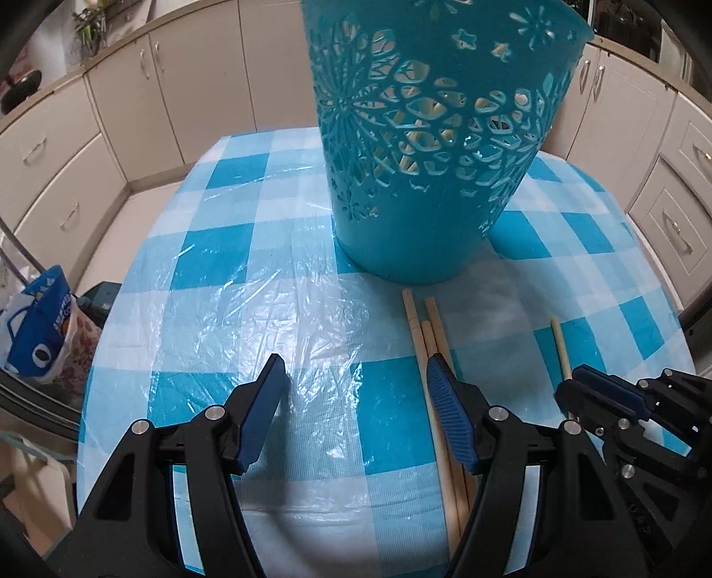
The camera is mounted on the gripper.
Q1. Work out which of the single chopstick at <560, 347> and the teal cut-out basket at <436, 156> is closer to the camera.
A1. The teal cut-out basket

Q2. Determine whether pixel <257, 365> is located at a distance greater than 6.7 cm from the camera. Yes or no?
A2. Yes

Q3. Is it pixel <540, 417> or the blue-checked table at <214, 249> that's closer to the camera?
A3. Pixel <540, 417>

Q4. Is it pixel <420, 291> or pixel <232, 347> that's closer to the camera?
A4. Pixel <232, 347>

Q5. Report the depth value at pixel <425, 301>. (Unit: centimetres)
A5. 15.4 cm

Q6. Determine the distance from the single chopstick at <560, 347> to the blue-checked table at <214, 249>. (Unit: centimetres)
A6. 23.9 cm

